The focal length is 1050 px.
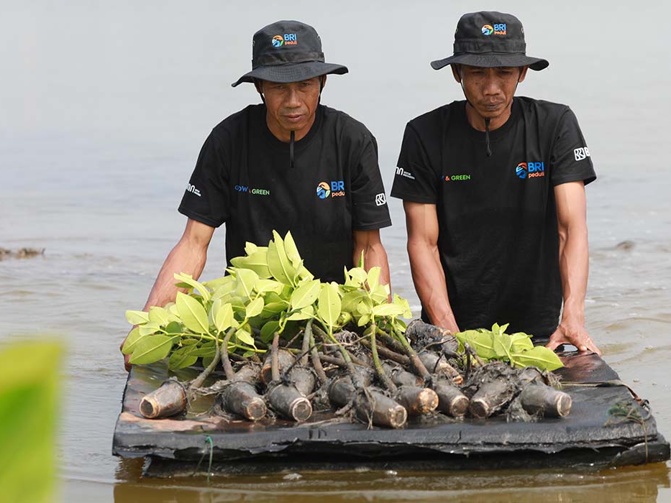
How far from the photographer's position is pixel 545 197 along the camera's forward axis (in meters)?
4.89

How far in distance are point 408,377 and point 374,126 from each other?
624 inches

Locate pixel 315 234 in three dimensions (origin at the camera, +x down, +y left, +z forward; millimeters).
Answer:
(-78, 93, 4848)

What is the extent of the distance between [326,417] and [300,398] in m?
0.14

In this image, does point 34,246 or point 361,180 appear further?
point 34,246

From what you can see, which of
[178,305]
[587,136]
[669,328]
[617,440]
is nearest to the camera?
[617,440]

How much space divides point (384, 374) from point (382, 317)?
52 centimetres

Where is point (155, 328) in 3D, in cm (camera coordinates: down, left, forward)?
(31, 72, 424)

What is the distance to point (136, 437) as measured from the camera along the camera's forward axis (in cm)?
351

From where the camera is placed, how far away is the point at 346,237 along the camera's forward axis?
4879 mm

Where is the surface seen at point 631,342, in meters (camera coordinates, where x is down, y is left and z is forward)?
(0.63, -2.05, 7.24)

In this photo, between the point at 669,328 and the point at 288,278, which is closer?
the point at 288,278

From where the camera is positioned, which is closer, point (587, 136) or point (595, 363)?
point (595, 363)

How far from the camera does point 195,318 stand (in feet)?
13.8

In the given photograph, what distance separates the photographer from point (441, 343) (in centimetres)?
419

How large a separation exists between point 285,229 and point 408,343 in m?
1.03

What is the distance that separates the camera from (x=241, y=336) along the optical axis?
13.6ft

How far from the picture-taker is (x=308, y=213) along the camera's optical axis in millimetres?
4822

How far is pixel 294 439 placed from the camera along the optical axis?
11.4 feet

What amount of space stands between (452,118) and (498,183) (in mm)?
380

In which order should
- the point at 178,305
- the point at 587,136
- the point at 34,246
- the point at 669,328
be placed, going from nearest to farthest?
the point at 178,305, the point at 669,328, the point at 34,246, the point at 587,136

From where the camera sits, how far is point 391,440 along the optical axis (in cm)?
348

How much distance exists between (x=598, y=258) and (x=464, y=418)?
748 cm
